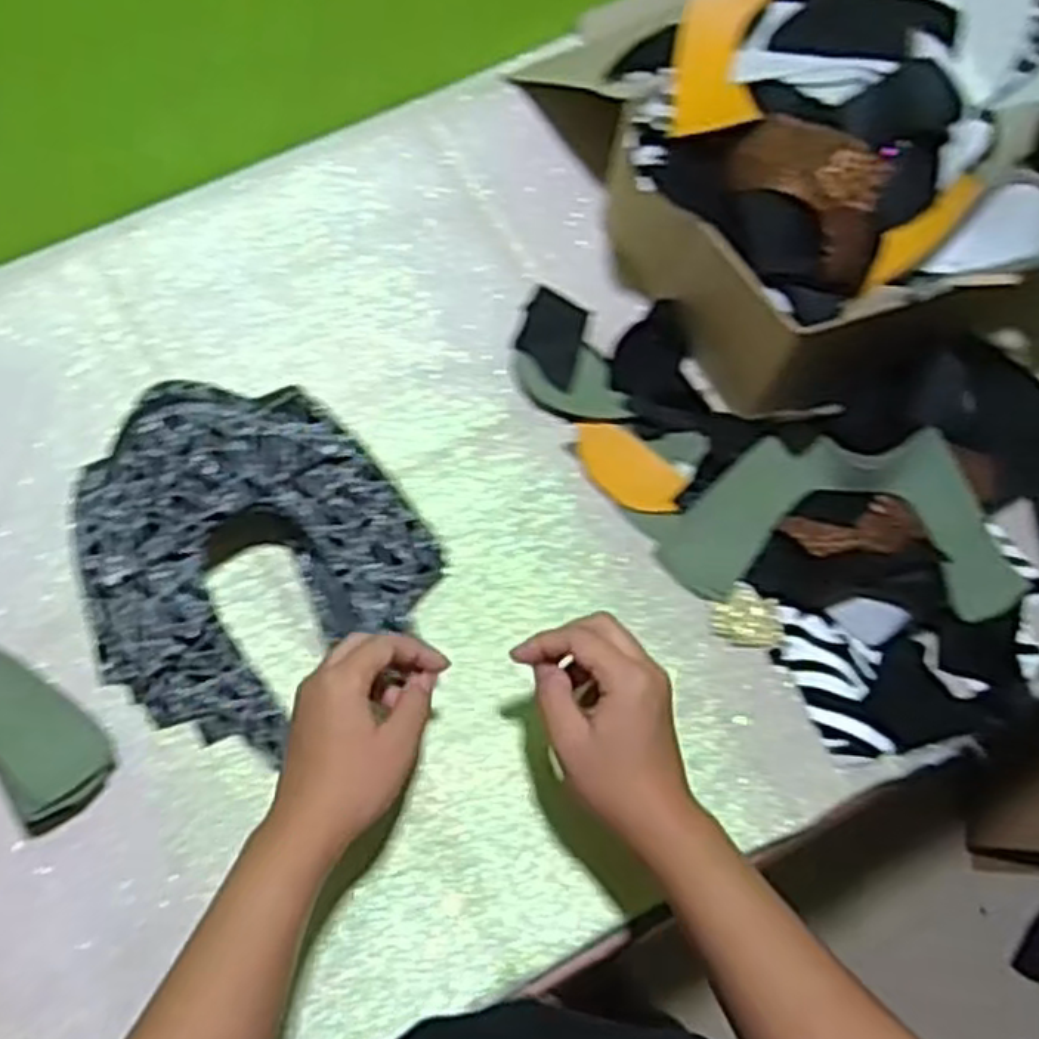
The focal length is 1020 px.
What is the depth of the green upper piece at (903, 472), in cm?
64.0
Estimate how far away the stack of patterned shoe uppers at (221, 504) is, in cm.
59.9
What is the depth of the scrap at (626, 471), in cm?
68.1
